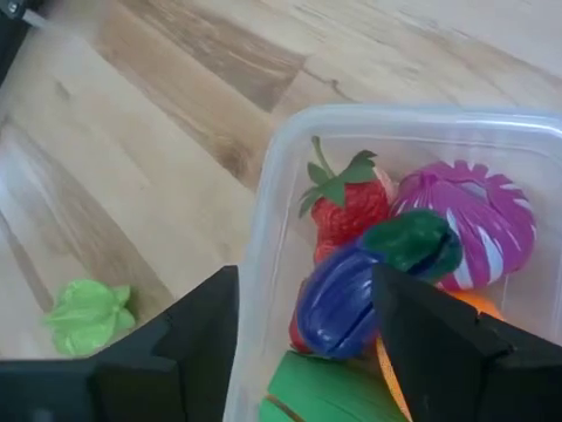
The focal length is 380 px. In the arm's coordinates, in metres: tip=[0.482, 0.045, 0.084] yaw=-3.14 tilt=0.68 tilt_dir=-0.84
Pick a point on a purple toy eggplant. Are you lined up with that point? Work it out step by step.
Purple toy eggplant: pixel (411, 242)
Spot straight below the gripper: (344, 275)
Error right in the image ≈ 0.024 m
Error up in the image ≈ 0.012 m
Image right, in the arm's axes = (cos(yaw), sin(yaw)) = (cos(-3.14), sin(-3.14)) = (-1.000, -0.002)
Image up, in the arm's axes = (-sin(yaw), cos(yaw)) = (0.002, -1.000)
Move = error right × image right + error up × image up = 0.024 × (-1.000, -0.002) + 0.012 × (0.002, -1.000) = (-0.024, -0.012) m
New position = tip + move = (0.482, 0.045) + (-0.024, -0.012) = (0.458, 0.033) m
Distance to move = √((-0.024)² + (-0.012)²) = 0.027 m
Lined up (within 0.02 m)? 0.027 ≥ 0.02, so no
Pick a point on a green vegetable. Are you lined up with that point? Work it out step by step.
Green vegetable: pixel (88, 317)
Spot straight below the gripper: (344, 275)
Error right in the image ≈ -0.174 m
Error up in the image ≈ -0.030 m
Image right, in the arm's axes = (cos(yaw), sin(yaw)) = (cos(-3.14), sin(-3.14)) = (-1.000, -0.002)
Image up, in the arm's axes = (-sin(yaw), cos(yaw)) = (0.002, -1.000)
Move = error right × image right + error up × image up = -0.174 × (-1.000, -0.002) + (-0.030) × (0.002, -1.000) = (0.174, 0.030) m
New position = tip + move = (0.482, 0.045) + (0.174, 0.030) = (0.656, 0.075) m
Distance to move = √(0.174² + 0.030²) = 0.177 m
Lined up (within 0.02 m)? 0.177 ≥ 0.02, so no
